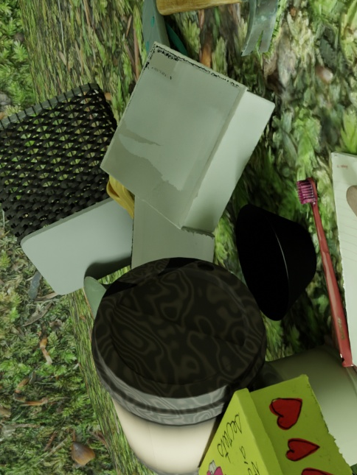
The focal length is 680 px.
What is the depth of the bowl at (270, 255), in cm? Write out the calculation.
Edge pixels: (248, 204), (281, 320)
Physical size ≈ 12.6 cm
Apparent size = sqrt((281 - 248)^2 + (320 - 204)^2) = 121 px
Distance from the camera = focal length * physical size / apparent size = 680 * 12.6 / 121 = 70.8 cm
